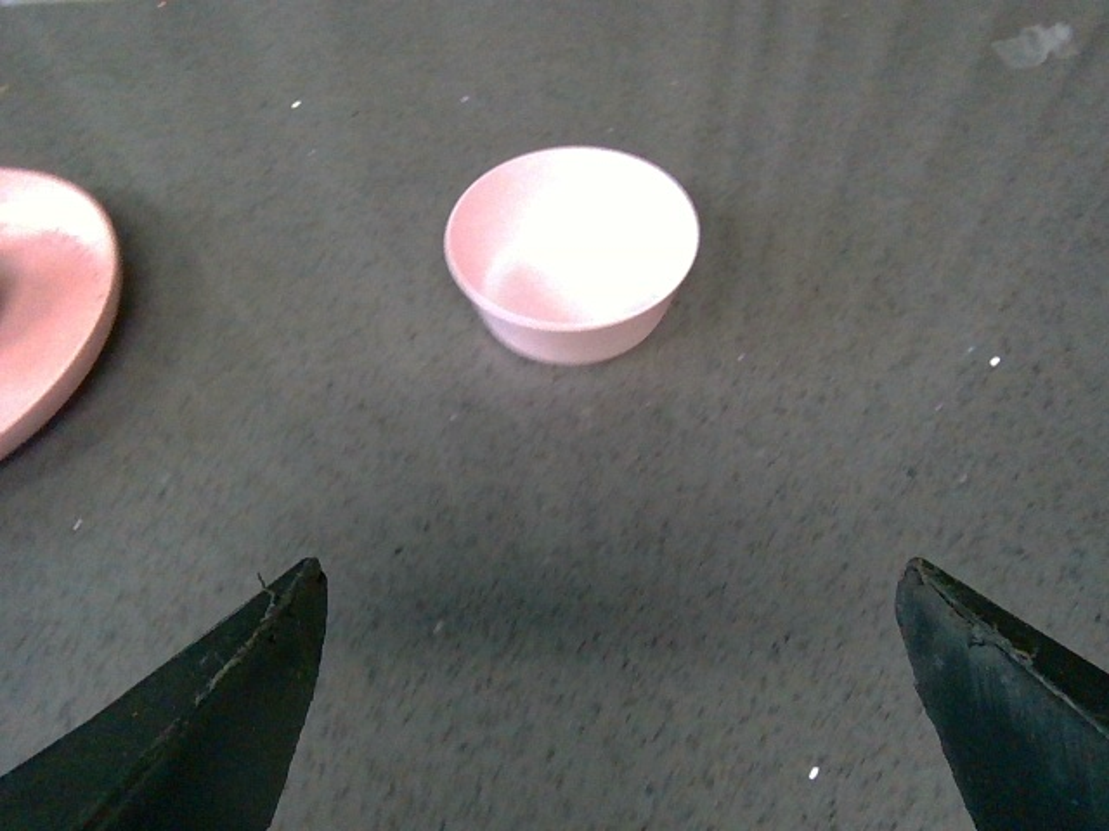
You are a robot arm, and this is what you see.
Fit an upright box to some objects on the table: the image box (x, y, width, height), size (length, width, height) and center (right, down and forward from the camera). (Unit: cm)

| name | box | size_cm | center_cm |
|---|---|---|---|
| pink bowl | [444, 147, 254, 217] | [11.7, 11.6, 4.8] | [0.8, -7.6, 35.0] |

